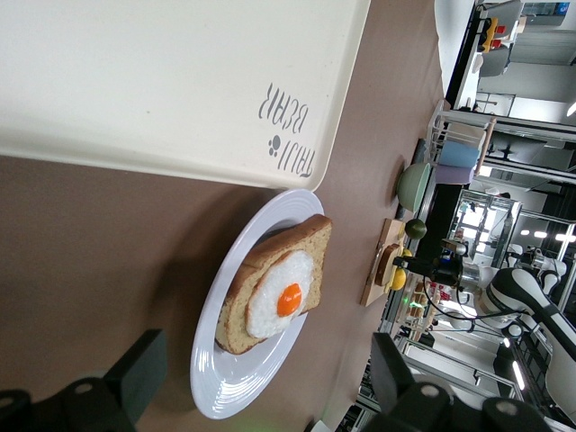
**Question:** How much further along its pointing direction must the tool tip go to reach the level of the plate @ (x=227, y=380)?
**Answer:** 13.7 centimeters

**Question:** From the camera's perspective on the wrist, up or down to point at the plate @ (x=227, y=380)?
**Answer:** down

**Question:** How far ahead of your fingertips is the fried egg @ (x=279, y=297), counting only the way the gripper faces?
**Answer:** 15.1 centimeters

**Question:** Give me the range from the camera to the tray @ (x=209, y=90).
**Answer:** 22.4 centimeters

**Question:** Would the jaws have to travel up or down in the wrist-cam image to be aimed directly at the tray @ (x=209, y=90)?
**Answer:** up

**Question:** Does the tray @ (x=209, y=90) sit on the left-hand side of the gripper in this picture? (Y/N)
**Answer:** Y

